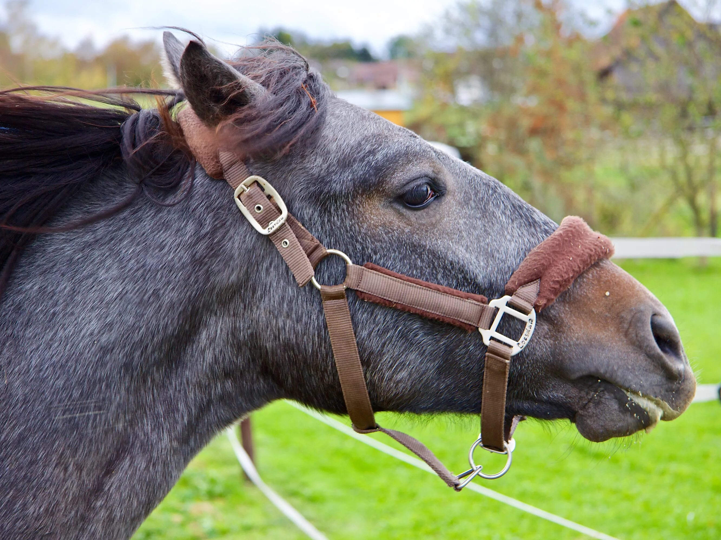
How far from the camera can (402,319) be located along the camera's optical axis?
1.59 metres

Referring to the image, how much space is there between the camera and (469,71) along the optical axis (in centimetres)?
1453

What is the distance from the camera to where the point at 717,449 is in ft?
15.7

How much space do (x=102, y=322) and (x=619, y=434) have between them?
1.39 metres

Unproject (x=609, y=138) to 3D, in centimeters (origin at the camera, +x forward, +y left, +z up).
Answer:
(1163, -487, 257)

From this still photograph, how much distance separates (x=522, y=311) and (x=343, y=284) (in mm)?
483

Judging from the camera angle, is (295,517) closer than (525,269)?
No

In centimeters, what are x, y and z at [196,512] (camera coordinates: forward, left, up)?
(400, 111, -165)

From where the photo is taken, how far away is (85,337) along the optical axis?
4.73 feet

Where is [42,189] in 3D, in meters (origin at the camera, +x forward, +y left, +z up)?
(1.51, 0.82, 0.21)

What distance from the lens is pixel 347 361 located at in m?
1.55

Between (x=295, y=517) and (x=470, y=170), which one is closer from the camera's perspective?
(x=470, y=170)

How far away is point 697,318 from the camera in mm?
7899

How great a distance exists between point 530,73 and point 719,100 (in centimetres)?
450

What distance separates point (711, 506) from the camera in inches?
154

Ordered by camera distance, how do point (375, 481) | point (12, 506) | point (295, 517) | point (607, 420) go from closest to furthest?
point (12, 506), point (607, 420), point (295, 517), point (375, 481)

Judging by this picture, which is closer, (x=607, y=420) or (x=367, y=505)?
(x=607, y=420)

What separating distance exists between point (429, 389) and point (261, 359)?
1.55ft

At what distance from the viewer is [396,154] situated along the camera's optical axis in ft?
5.15

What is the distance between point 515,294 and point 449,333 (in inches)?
8.0

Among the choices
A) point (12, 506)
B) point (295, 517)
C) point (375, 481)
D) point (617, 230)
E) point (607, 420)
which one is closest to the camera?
point (12, 506)

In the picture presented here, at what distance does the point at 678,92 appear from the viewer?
9.97 meters

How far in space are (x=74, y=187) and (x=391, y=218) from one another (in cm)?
85
